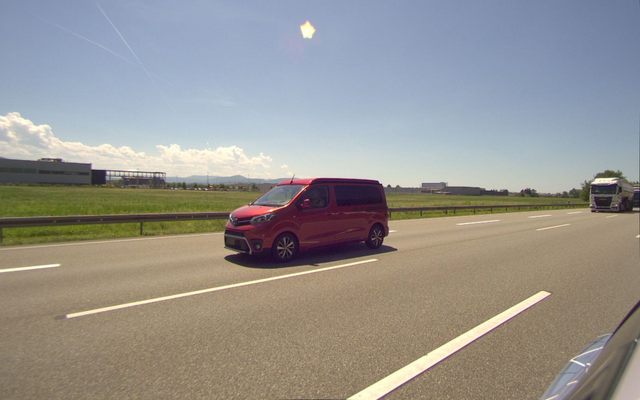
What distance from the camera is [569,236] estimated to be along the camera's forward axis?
1239 cm

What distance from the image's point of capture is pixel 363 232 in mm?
9211

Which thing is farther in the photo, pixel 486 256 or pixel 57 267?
pixel 486 256

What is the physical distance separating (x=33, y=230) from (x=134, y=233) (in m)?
3.56

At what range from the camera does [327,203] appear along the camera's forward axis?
860cm

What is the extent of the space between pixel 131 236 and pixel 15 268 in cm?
532

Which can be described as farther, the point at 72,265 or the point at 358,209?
the point at 358,209

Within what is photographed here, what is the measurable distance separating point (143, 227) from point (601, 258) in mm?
16231

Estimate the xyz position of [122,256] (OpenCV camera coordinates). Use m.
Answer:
(-4.67, 1.41, 8.01)

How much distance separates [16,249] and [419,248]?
36.5 ft

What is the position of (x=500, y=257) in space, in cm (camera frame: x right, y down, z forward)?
(454, 145, 815)

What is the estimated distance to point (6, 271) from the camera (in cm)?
638

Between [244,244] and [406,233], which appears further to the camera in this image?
[406,233]

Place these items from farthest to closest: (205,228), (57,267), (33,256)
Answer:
(205,228) → (33,256) → (57,267)

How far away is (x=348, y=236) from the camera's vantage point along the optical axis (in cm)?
884

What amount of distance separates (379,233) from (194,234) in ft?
23.9

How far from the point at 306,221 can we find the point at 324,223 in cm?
55

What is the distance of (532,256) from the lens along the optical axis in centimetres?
820

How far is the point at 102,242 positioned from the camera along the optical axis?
34.0 ft

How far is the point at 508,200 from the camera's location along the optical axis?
4371 cm

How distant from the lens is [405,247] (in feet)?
31.9

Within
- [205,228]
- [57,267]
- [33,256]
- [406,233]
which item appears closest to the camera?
[57,267]

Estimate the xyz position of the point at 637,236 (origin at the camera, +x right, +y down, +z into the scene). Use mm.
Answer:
(12339, 1480, 12673)
